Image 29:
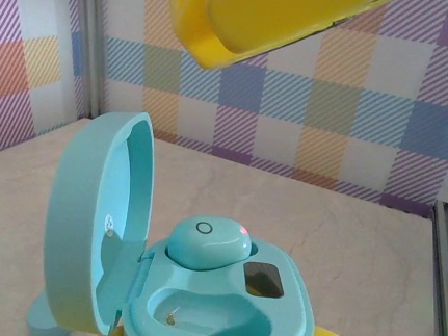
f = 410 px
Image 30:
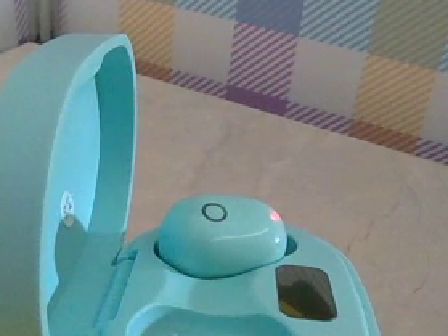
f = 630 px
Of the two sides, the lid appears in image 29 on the left.
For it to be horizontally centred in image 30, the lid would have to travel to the right.
